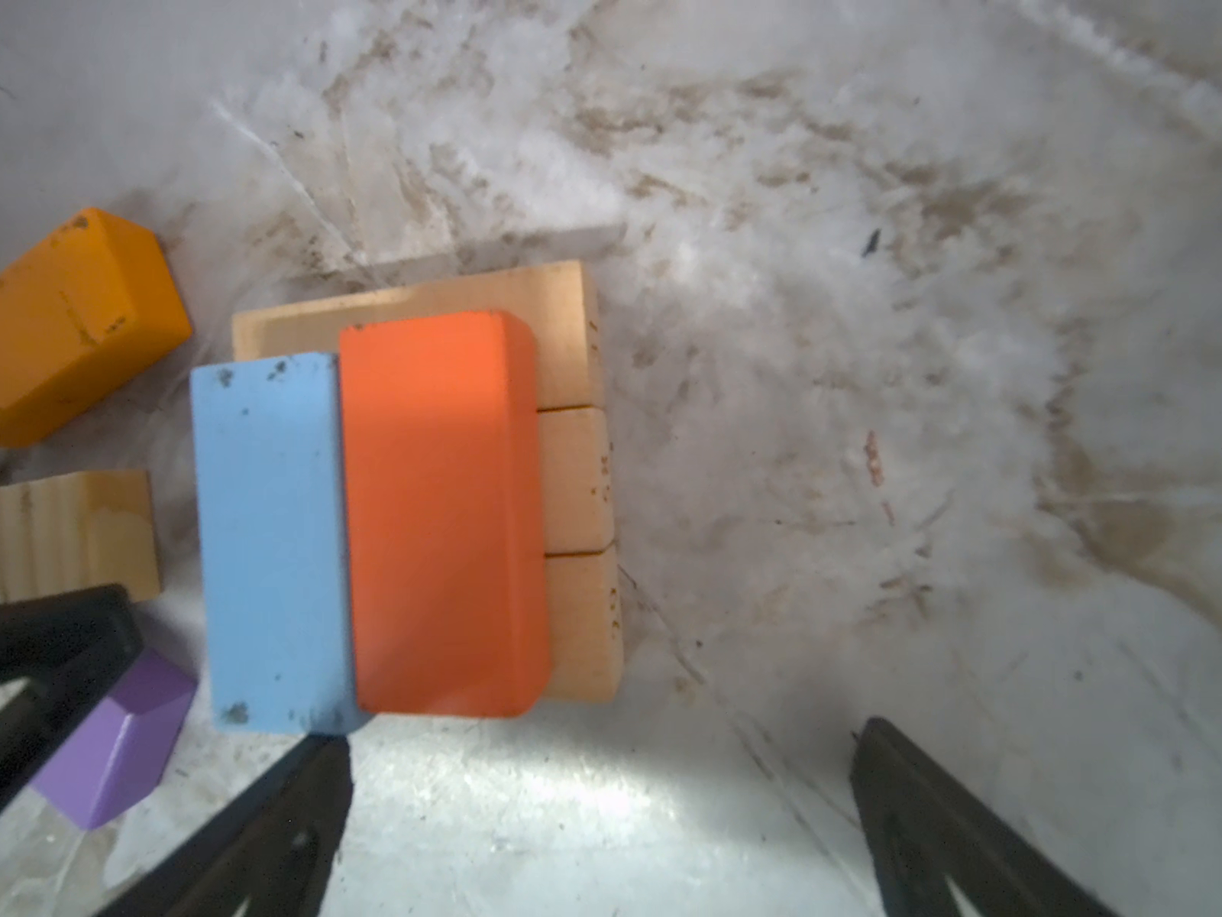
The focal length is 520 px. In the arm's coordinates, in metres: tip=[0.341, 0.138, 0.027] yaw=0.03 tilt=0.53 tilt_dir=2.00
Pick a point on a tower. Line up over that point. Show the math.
Tower: pixel (437, 509)
Going straight down, the gripper lands at: (611, 714)
Error right in the picture ≈ -0.021 m
Error up in the picture ≈ 0.042 m
Picture right, in the arm's axes = (cos(yaw), sin(yaw)) = (cos(0.03), sin(0.03)) = (1.000, 0.030)
Picture up, in the arm's axes = (-sin(yaw), cos(yaw)) = (-0.030, 1.000)
Move = error right × picture right + error up × picture up = -0.021 × (1.000, 0.030) + 0.042 × (-0.030, 1.000) = (-0.022, 0.041) m
Goal = tip + move = (0.341, 0.138) + (-0.022, 0.041) = (0.319, 0.179) m
Distance to move = √((-0.022)² + 0.041²) = 0.047 m
Lined up before moving (within 0.02 m)? 0.047 ≥ 0.02, so no
